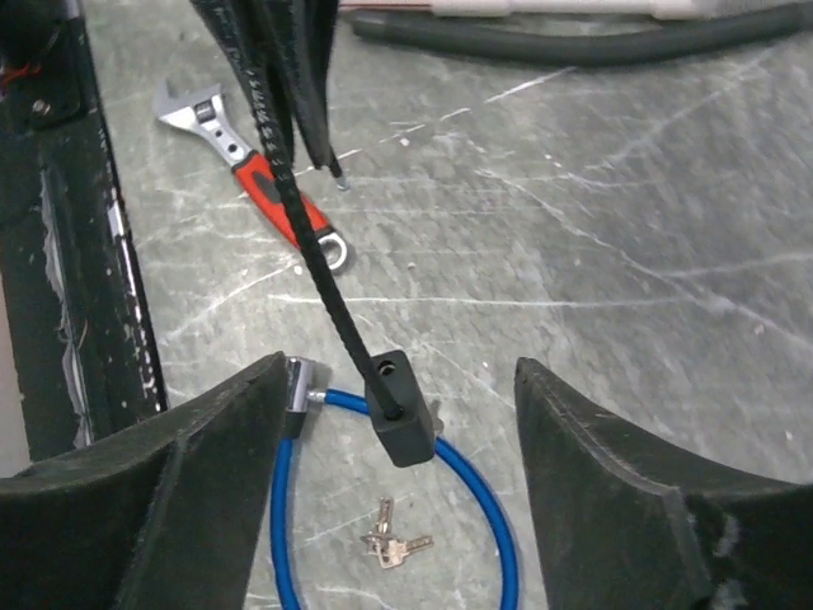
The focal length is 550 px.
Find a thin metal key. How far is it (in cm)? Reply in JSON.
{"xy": [399, 549], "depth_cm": 39.8}
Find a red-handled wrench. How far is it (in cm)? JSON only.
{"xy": [193, 111], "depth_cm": 49.7}
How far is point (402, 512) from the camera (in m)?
0.406
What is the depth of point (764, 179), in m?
0.430
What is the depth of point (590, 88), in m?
0.467
